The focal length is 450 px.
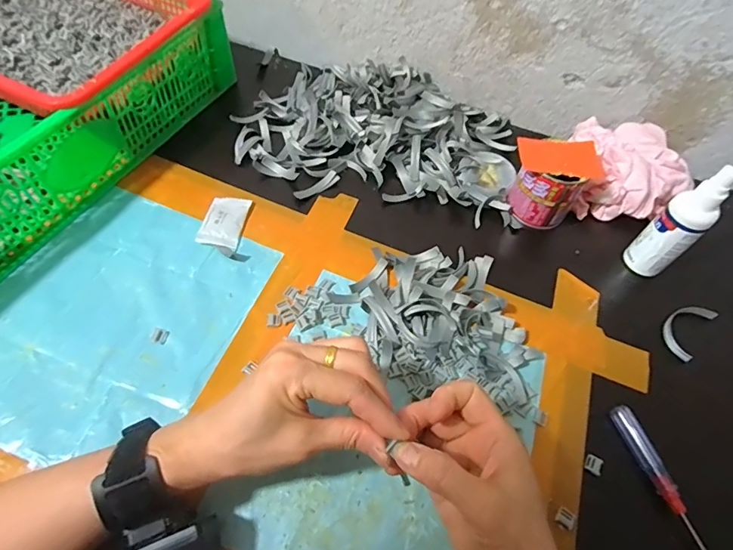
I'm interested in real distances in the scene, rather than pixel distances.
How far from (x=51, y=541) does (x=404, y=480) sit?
22.5cm

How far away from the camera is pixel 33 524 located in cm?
25.6

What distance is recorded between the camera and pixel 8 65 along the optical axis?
0.491 m

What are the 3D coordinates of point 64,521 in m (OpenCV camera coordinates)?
(-0.175, 0.143, 0.258)

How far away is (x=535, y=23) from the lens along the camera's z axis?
491 millimetres

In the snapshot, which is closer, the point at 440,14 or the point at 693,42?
the point at 693,42

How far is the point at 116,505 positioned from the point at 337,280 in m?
0.246

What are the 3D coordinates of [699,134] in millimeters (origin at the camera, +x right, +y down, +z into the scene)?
(385, -163, 515)

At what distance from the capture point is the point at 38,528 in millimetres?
256

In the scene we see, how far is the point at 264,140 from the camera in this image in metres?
0.530

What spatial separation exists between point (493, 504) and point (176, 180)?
1.436ft

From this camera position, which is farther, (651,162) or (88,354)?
(651,162)

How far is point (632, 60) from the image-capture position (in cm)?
48.5

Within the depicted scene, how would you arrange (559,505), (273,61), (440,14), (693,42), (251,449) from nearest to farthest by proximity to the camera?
(251,449)
(559,505)
(693,42)
(440,14)
(273,61)

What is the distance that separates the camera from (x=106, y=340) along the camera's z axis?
0.379 meters

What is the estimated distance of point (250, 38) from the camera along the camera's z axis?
0.631 metres

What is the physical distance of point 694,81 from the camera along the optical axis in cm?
47.9

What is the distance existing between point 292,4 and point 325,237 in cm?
33.7

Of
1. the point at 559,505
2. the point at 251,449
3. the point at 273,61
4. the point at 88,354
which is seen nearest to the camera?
the point at 251,449

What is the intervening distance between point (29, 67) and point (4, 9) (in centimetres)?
9.7

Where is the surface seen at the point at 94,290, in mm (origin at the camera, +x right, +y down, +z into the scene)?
(-246, 14, 402)

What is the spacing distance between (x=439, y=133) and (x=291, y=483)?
0.400 metres

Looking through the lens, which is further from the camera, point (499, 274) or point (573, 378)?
point (499, 274)
